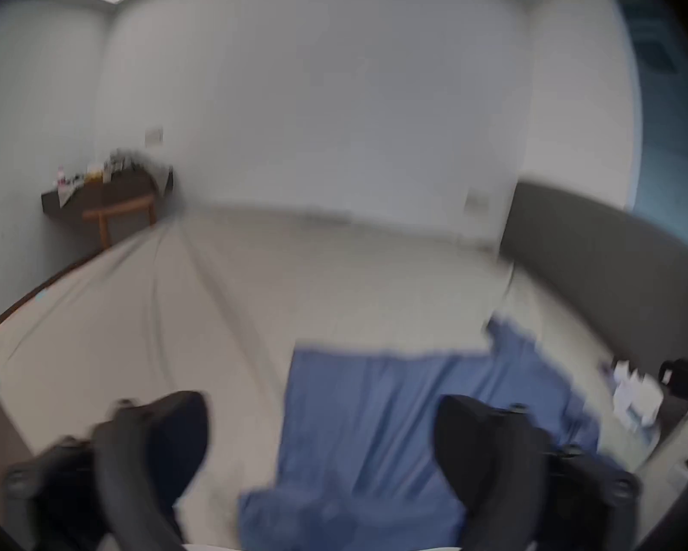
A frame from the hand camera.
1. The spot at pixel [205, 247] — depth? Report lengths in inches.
Somewhere near 34.3in.
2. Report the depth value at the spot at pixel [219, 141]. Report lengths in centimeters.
Its depth is about 125.1cm.
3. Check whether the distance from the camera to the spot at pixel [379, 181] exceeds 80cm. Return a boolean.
true
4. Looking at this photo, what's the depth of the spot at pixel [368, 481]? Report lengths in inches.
10.0in or so.
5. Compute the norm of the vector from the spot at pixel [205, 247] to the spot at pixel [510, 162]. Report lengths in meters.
It comes to 1.818m.
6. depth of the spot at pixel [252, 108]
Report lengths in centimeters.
Close to 117.4cm.
